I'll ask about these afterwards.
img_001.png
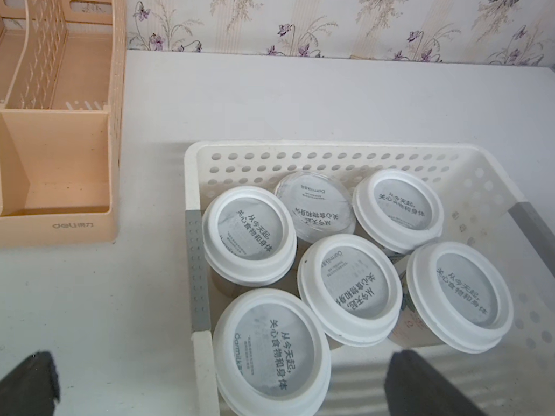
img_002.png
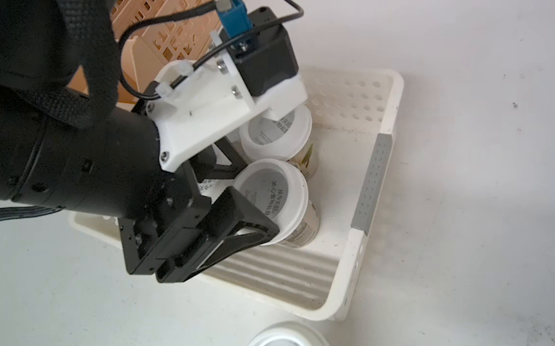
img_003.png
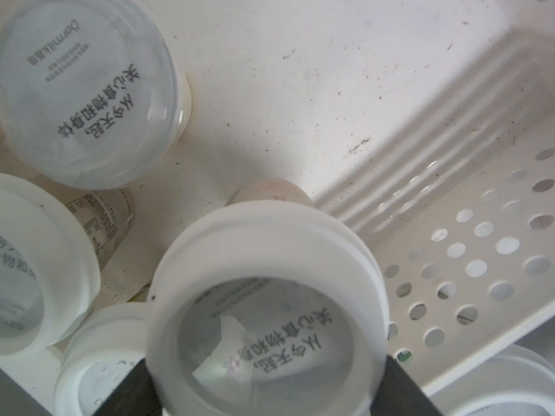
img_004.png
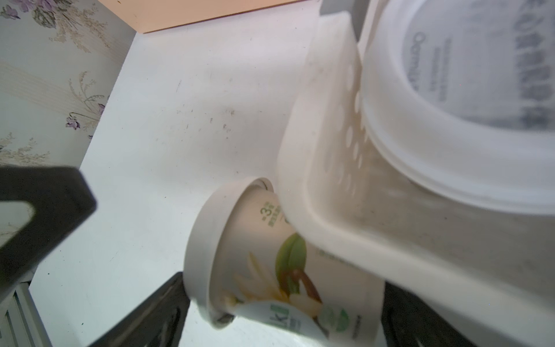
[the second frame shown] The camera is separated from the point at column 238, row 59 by 182 mm.
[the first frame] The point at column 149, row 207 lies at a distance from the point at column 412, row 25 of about 523 mm.
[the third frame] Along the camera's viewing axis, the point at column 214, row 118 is 174 mm out.
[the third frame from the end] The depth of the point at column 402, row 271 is 281 mm.
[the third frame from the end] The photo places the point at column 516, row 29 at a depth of 360 mm.
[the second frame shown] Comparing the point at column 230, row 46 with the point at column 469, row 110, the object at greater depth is the point at column 469, row 110.
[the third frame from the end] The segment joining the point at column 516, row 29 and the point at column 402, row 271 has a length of 304 mm.
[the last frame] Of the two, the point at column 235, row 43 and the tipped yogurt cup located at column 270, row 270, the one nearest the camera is the tipped yogurt cup located at column 270, row 270.
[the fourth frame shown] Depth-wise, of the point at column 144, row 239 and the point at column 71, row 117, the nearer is the point at column 144, row 239.
